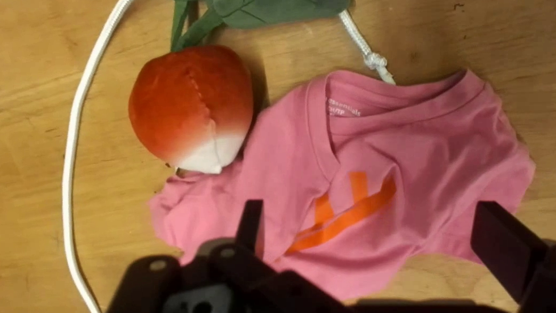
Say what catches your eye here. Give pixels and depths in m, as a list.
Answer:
- pink shirt (283, 157): 0.255 m
- turnip plushie (191, 104): 0.217 m

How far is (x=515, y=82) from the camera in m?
0.235

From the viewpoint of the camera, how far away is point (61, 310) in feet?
1.290

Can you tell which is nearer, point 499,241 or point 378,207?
point 499,241

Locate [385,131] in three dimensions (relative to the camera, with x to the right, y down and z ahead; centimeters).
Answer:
(6.9, -1.6, 24.7)

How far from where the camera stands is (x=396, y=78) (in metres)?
0.251

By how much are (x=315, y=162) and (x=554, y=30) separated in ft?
0.527

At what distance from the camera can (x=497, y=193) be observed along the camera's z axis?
0.813 feet

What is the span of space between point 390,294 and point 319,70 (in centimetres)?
17.9

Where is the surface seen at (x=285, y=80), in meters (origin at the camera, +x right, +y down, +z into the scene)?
(0.005, -0.053, 0.270)

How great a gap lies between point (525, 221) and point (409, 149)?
0.321ft

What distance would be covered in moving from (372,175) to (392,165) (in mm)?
14

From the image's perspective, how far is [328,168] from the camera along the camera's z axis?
0.252 meters

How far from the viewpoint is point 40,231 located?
1.208 ft

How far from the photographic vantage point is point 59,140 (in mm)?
333

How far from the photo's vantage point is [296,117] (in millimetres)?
253

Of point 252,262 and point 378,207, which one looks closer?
point 252,262

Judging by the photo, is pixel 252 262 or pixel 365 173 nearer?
pixel 252 262
